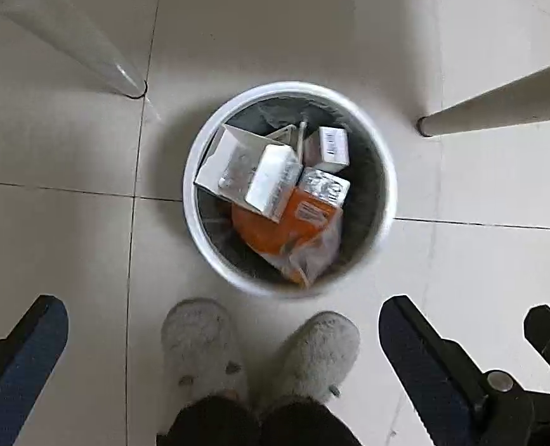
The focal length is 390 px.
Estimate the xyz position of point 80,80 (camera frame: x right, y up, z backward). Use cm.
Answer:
(-34.9, 25.7, -60.7)

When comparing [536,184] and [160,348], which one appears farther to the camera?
[536,184]

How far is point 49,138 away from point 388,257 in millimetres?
676

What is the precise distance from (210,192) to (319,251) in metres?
0.141

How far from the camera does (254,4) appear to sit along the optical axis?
65.0 centimetres

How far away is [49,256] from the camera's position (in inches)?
24.60

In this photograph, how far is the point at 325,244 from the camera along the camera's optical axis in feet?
1.459

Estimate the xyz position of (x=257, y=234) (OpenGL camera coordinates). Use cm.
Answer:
(-2.1, -1.3, -45.8)

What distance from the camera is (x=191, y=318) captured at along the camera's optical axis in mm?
654

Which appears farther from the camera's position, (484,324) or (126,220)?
(484,324)

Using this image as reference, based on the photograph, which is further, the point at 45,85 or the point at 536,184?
the point at 536,184

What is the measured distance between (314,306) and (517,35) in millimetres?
822

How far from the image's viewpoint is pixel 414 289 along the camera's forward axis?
2.471ft

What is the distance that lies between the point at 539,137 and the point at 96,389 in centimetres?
114.3

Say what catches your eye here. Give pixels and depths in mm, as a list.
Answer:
- white medicine box [269, 181]: 393 mm
- orange plastic packet [297, 227]: 446 mm
- round white trash bin [383, 194]: 451 mm

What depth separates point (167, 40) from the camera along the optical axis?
24.81 inches

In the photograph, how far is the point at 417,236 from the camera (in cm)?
74.3

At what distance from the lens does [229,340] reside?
2.129 ft
